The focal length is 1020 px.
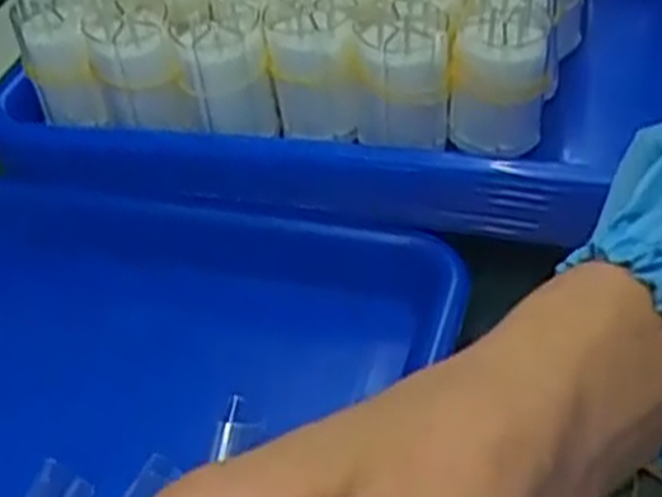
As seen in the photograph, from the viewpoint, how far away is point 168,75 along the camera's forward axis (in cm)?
43.8

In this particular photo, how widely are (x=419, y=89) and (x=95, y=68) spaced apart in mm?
143

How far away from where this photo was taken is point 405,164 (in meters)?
0.400

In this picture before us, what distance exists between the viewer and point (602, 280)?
0.756ft

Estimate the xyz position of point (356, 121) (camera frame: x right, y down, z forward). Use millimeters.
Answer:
(11, -55, 435)

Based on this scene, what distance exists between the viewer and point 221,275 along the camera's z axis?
17.46 inches

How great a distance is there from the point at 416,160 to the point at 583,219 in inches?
2.76

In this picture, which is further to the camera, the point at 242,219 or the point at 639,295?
the point at 242,219

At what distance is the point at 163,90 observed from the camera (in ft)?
1.439

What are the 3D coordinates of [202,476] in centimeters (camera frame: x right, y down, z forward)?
(-2.4, 4.3, 19.5)

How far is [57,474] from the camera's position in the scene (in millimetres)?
362

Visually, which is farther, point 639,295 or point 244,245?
point 244,245

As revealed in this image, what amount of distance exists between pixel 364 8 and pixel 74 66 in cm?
13.6

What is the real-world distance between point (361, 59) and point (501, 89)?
0.191 ft

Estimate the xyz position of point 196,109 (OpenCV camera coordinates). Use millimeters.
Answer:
(-58, -59, 436)

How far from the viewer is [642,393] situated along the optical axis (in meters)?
0.224

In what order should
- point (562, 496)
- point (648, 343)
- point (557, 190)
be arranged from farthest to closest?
point (557, 190) → point (648, 343) → point (562, 496)

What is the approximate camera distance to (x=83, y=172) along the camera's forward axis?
1.448ft

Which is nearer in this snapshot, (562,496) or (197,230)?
(562,496)

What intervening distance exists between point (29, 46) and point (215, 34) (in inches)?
3.59

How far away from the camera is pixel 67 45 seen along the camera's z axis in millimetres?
453

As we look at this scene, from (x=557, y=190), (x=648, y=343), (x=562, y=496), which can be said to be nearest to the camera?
(x=562, y=496)

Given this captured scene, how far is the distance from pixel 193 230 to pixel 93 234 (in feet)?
0.151
